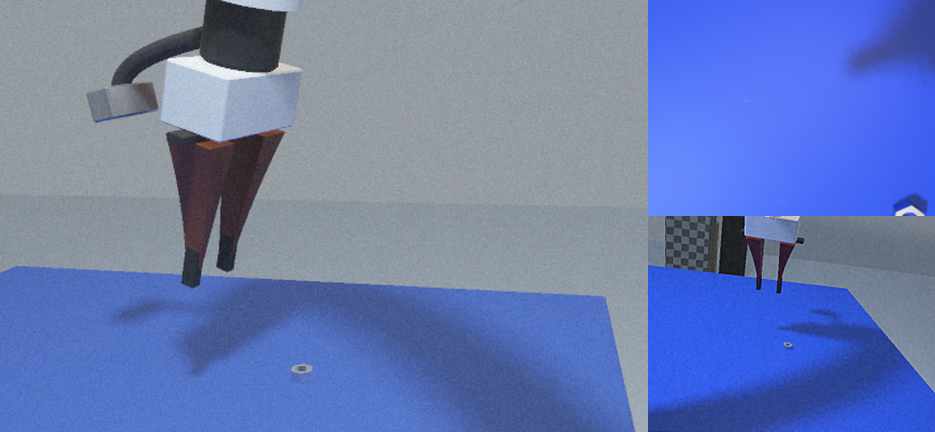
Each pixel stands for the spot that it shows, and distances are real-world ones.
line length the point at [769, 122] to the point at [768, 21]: 5.4 cm.
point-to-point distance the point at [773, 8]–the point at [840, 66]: 4.6 cm.
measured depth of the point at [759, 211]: 22.6 cm.
